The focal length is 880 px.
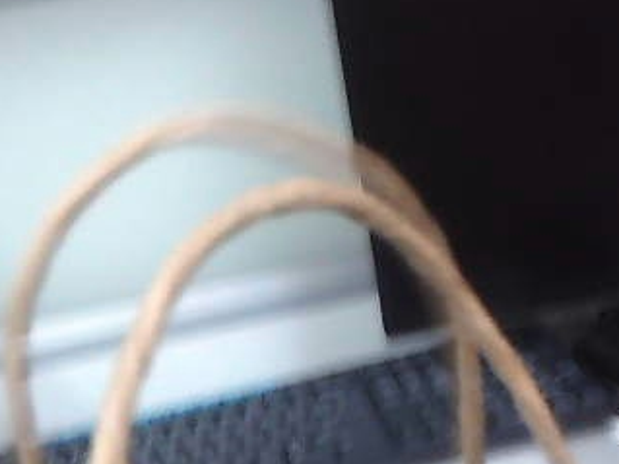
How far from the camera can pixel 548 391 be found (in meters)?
0.622

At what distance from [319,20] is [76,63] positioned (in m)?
0.180

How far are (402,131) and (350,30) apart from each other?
0.070 meters

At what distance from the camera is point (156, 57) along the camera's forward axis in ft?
2.128

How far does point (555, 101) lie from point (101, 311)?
1.207 ft

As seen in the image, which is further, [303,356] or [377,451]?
[303,356]

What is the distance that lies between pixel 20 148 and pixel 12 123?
0.019m

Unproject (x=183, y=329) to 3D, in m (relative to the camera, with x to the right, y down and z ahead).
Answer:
(-0.099, 0.076, 0.685)

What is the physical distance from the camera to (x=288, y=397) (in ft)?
2.208

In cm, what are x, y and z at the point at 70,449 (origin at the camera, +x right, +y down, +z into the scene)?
(-18.3, 16.7, 65.6)

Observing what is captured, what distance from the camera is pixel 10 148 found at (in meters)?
0.650

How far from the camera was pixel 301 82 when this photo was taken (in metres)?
0.674

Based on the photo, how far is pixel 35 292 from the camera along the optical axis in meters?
0.680

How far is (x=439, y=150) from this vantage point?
0.555 metres

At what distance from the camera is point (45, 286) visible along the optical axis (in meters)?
0.689

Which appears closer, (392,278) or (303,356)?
(392,278)

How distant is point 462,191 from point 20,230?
33.7 cm

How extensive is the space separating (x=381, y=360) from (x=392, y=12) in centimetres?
29.4

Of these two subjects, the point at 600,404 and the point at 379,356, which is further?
the point at 379,356

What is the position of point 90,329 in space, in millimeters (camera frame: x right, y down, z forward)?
(-172, 76, 675)

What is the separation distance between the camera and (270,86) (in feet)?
2.197
